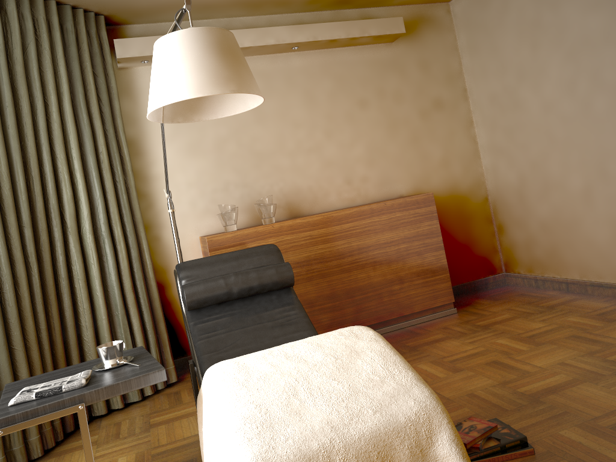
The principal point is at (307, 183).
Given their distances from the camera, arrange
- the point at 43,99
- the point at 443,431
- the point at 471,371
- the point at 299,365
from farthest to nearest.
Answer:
the point at 43,99 > the point at 471,371 > the point at 299,365 > the point at 443,431

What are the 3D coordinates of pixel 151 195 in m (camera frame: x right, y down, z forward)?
(-1.10, 0.09, 3.73)

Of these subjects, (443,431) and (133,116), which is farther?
(133,116)

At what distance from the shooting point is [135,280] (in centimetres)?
335

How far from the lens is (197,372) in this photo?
2355mm

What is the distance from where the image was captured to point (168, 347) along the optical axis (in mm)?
3418

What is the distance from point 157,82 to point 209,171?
199 cm

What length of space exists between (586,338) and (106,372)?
2.40 m

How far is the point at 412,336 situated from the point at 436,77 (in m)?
2.20

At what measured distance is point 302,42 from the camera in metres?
3.94

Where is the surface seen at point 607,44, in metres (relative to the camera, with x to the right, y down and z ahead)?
(1.82, -0.85, 3.24)

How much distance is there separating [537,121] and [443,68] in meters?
0.99

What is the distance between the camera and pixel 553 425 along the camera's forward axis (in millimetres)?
1977

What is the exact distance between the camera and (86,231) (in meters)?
3.12

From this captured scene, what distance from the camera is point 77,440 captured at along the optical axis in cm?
275

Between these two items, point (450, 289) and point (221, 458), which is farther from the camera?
point (450, 289)

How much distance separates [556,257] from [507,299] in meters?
0.47

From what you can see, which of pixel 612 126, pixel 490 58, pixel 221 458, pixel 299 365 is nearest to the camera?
pixel 221 458

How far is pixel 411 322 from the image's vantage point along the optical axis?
3757 millimetres

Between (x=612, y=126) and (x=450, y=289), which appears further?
(x=450, y=289)

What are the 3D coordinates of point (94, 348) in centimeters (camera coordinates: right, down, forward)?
(-123, 95, 304)

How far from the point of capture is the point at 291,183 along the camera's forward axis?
4.04m

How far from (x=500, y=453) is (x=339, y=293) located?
6.09 ft
